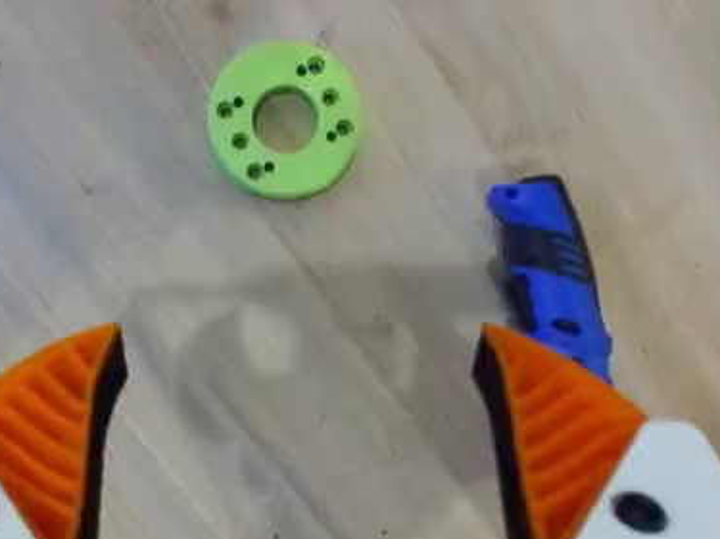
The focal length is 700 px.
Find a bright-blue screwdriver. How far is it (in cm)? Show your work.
Position in the image: (553, 271)
Endpoints: (505, 294), (593, 272)
Size in pixels = √((593 − 505)² + (294 − 272)²) = 91 px
True size ≈ 5.3 cm
Depth = focal length × true size ÷ size in pixels = 700 × 5.3 ÷ 91 = 40.8 cm
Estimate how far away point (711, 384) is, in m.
0.452
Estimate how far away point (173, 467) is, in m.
0.444
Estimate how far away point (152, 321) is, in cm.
43.1
